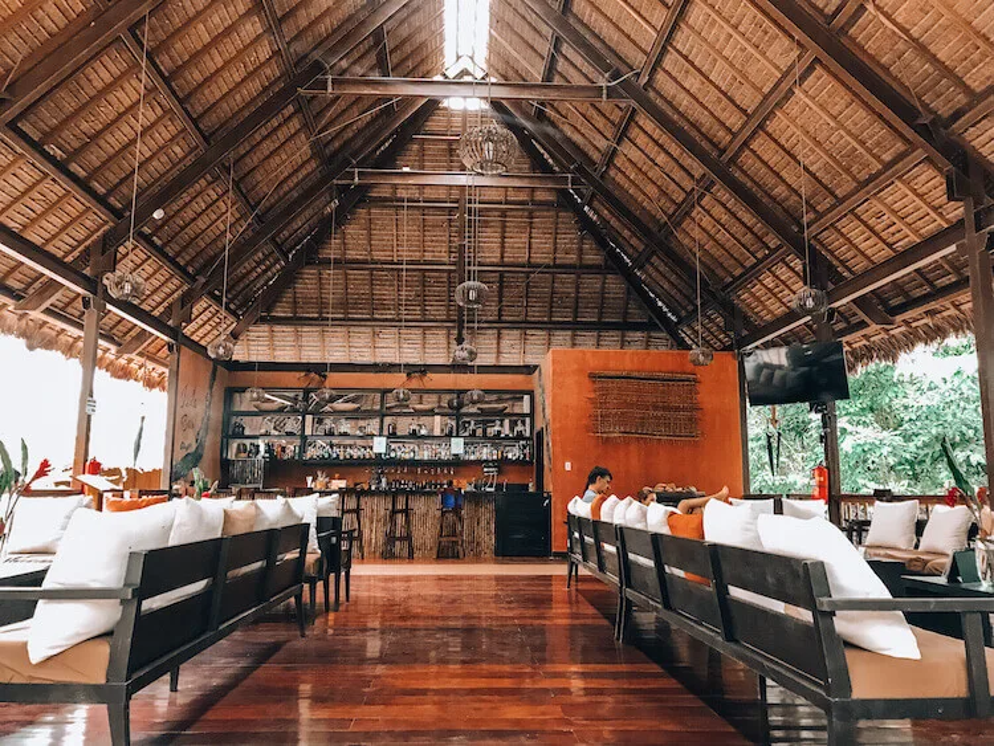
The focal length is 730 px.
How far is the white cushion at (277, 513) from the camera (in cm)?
439.1
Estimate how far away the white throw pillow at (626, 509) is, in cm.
475.0
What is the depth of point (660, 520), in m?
3.967
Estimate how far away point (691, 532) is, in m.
3.555
